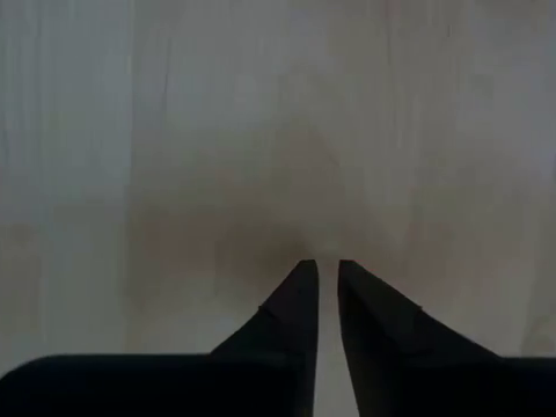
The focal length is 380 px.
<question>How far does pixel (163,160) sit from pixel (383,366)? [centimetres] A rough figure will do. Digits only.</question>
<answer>8</answer>
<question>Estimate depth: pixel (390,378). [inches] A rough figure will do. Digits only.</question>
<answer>3</answer>
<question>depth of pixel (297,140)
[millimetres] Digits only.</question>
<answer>110</answer>
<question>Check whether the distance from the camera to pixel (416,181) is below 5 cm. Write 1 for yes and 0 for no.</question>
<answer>0</answer>
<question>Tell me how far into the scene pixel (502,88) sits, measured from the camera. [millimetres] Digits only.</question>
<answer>108</answer>
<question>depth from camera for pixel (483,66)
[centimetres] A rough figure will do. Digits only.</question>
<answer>11</answer>
